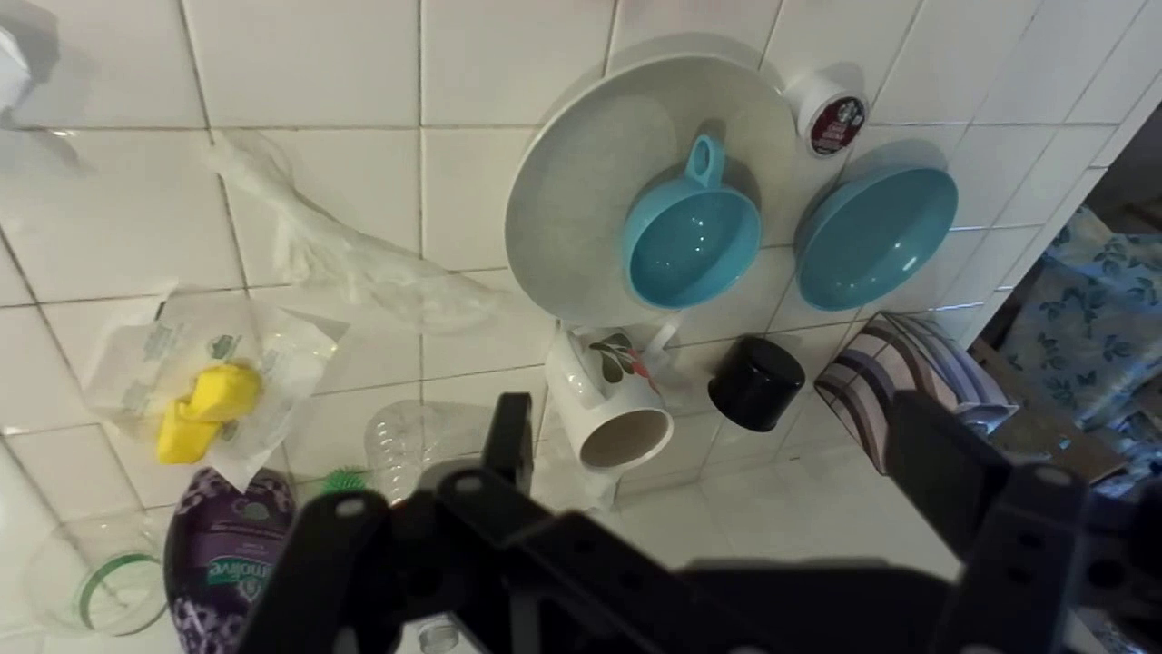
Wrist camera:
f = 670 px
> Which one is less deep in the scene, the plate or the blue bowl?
The plate.
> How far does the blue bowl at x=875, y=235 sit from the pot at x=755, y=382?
0.165 m.
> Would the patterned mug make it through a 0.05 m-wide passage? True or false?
False.
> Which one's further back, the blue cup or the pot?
The pot.
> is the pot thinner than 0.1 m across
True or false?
True.
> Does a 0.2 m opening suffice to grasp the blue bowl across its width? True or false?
True.
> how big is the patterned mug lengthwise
0.126 m.
